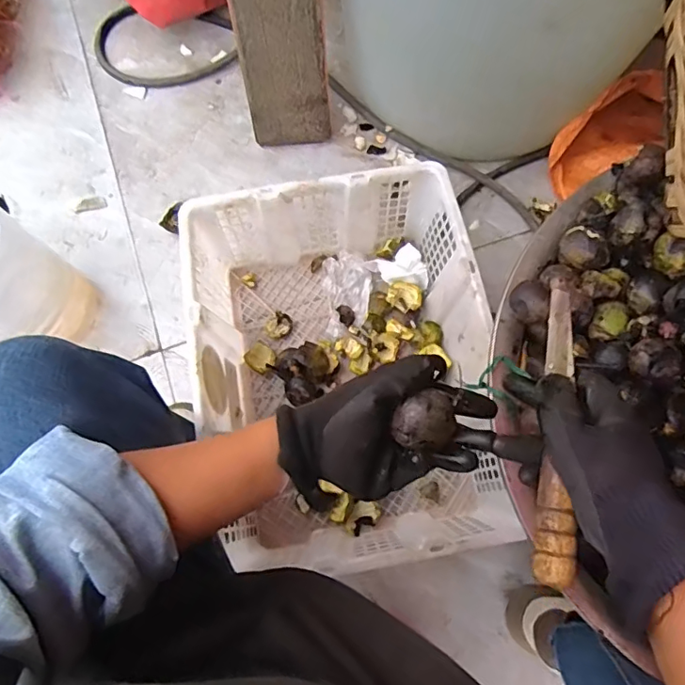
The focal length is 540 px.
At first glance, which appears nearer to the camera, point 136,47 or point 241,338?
point 241,338

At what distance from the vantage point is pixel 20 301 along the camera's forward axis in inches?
28.88

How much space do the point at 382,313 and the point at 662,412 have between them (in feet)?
1.259

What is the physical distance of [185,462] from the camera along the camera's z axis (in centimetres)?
35.3

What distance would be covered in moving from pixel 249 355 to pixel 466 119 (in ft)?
1.622

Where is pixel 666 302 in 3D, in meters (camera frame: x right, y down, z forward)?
(0.330, -0.041, 0.549)

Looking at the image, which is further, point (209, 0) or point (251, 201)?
point (209, 0)

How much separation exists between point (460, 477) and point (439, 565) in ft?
0.397

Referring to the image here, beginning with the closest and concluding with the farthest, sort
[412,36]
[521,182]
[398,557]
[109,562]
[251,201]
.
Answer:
[109,562] < [398,557] < [251,201] < [412,36] < [521,182]

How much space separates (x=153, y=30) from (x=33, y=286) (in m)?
0.531

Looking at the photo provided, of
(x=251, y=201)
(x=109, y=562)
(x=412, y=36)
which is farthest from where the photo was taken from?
(x=412, y=36)

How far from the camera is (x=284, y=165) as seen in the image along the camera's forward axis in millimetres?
891

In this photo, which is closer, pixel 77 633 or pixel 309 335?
pixel 77 633

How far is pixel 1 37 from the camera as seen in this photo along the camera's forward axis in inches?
37.03

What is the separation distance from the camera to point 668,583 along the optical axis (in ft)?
0.953

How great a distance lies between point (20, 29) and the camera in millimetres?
959

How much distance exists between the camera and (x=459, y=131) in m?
0.850

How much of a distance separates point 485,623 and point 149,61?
1030mm

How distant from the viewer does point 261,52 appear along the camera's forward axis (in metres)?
0.742

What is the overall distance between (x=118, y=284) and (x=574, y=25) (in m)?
0.767

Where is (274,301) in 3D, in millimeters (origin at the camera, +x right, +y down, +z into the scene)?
(-105, -63, 828)

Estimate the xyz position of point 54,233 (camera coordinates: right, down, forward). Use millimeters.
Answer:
(-461, -174, 861)

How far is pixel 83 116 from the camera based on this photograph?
2.971 ft
